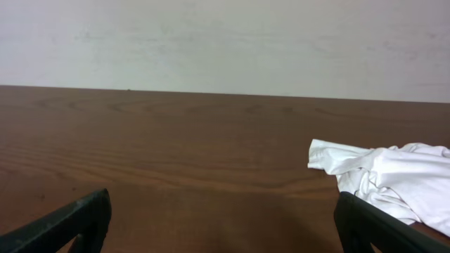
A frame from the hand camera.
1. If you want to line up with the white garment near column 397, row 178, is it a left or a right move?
right
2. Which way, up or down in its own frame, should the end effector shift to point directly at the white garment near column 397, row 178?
down
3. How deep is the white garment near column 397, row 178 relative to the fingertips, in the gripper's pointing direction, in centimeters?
17.8 cm
